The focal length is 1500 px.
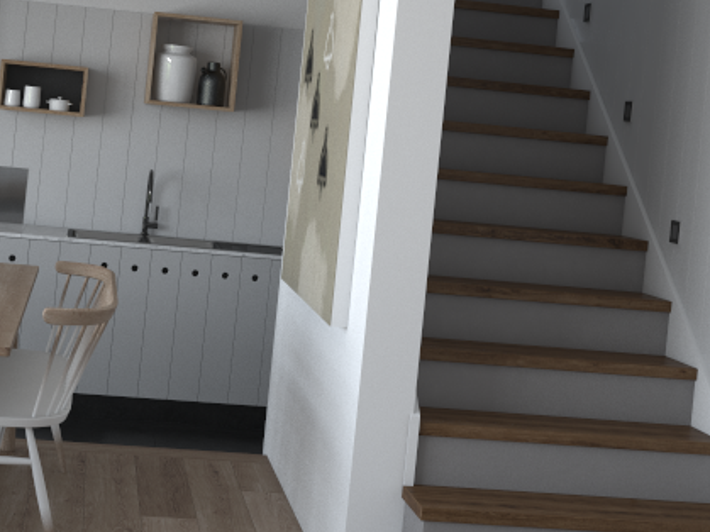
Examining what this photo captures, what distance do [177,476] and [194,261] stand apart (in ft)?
5.89

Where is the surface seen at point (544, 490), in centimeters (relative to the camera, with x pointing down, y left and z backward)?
(69, -59, -477)

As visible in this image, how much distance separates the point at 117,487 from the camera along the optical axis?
576cm

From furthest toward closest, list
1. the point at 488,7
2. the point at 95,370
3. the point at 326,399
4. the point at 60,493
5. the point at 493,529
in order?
the point at 95,370
the point at 488,7
the point at 60,493
the point at 326,399
the point at 493,529

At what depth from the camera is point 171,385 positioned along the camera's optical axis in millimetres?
7640

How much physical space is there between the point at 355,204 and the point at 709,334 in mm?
1265

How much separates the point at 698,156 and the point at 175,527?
87.6 inches

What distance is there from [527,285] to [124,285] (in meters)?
2.76

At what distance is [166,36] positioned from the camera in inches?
315

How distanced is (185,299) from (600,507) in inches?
134

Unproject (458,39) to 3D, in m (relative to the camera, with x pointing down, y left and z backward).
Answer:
(-0.99, -0.45, -6.51)

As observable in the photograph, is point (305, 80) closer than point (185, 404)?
Yes

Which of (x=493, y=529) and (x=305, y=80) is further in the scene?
(x=305, y=80)

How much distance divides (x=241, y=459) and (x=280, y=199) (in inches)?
84.1

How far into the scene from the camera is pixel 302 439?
5621mm

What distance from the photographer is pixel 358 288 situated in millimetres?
4757

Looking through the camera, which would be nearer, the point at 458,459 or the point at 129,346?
the point at 458,459

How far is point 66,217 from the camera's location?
26.3ft

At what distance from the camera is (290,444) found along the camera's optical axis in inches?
232

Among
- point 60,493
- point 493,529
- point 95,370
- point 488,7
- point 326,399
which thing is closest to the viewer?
point 493,529

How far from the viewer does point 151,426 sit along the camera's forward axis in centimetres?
755

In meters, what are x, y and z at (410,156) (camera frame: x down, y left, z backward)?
(-0.33, -0.17, -4.56)

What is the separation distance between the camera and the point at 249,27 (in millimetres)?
8064
